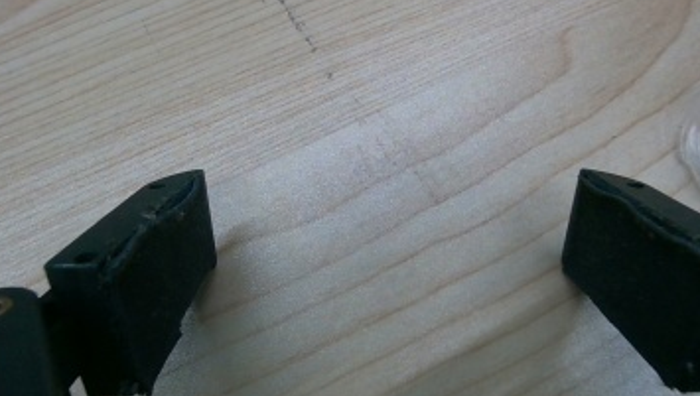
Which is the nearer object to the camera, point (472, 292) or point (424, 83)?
point (472, 292)

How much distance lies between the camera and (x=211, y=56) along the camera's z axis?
0.12 metres

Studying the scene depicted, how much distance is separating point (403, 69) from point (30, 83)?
0.10m

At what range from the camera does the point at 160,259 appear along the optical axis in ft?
0.24

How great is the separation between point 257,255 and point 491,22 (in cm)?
9.8

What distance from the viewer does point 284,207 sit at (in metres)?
0.10

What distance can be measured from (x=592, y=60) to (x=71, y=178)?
147 millimetres

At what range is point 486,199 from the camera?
0.346 ft

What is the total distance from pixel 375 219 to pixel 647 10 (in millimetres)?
113

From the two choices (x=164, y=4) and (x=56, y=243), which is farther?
(x=164, y=4)

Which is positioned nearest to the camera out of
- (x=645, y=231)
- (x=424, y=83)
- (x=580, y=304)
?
(x=645, y=231)

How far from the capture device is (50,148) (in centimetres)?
11.2

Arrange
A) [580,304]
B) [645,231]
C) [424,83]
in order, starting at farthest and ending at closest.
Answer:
[424,83]
[580,304]
[645,231]

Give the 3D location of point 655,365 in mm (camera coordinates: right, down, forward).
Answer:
(52, 28, 70)

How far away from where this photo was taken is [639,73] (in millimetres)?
122

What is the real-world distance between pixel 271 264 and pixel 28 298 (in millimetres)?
47

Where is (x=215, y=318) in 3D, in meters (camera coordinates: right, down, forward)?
(-0.029, 0.027, 0.094)

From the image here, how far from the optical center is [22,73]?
12.2cm

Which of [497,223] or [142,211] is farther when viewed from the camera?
[497,223]

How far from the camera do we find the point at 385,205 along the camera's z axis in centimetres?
10.5

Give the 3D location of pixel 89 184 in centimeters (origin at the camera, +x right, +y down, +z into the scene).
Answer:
(-6.5, -0.3, 10.8)

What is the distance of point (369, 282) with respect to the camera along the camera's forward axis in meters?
0.10
